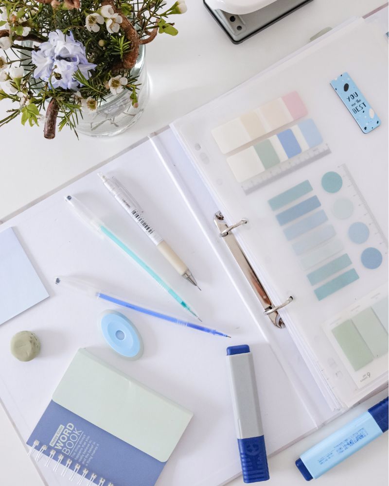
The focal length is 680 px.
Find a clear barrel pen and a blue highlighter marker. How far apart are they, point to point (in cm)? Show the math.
Clear barrel pen: at (131, 305), depth ≈ 58.2 cm
Blue highlighter marker: at (247, 414), depth ≈ 56.7 cm
Gap in the image plane ≈ 13.3 cm
Depth gap = 58.2 − 56.7 = 1.5 cm
Total distance = √(gap in the image plane² + depth gap²) = √(13.3² + 1.5²) = 13.4 cm
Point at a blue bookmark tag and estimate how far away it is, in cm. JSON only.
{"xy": [356, 102], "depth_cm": 56.8}
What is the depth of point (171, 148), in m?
0.59
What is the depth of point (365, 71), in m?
0.57
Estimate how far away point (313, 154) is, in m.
0.57
